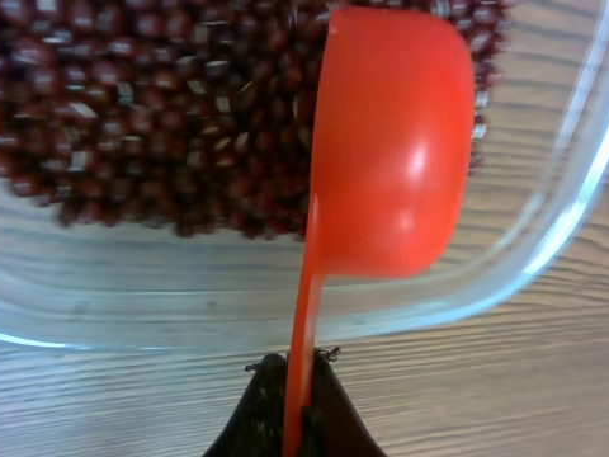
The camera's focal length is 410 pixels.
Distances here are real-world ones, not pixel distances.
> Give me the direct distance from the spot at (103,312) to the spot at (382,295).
124 millimeters
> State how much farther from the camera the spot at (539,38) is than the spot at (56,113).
68 millimeters
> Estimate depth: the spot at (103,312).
162 millimeters
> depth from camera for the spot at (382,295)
201 millimeters
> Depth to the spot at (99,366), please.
172 millimeters
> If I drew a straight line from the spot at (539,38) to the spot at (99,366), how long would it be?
227 millimeters
